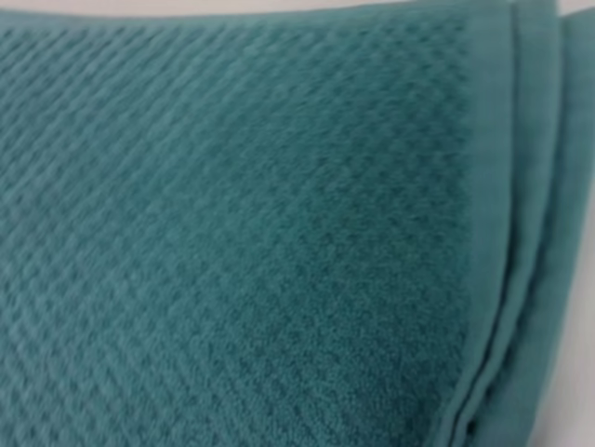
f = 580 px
1. Report the point-to-point distance between pixel column 227, row 62 and pixel column 300, row 52.
1: 0.026 metres
2: 0.052 metres
3: 0.103 metres
4: 0.205 metres
1
2. For this image, determine the depth of pixel column 300, row 52.
1: 0.202 metres
2: 0.358 metres
1
3. how far pixel column 211, row 88 from pixel column 231, row 130
(in meters)
0.017 metres
4. How far away does pixel column 575, row 175 sit from the point where this was shot?
1: 0.195 metres
2: 0.377 metres
3: 0.727 metres
1
5. I want to know how far pixel column 380, row 20 is from the camera.
1: 0.313 metres
2: 0.132 metres
3: 0.203 metres
3
6. please estimate depth for pixel column 231, row 130
1: 0.051 metres
2: 0.101 metres
3: 0.200 metres
3
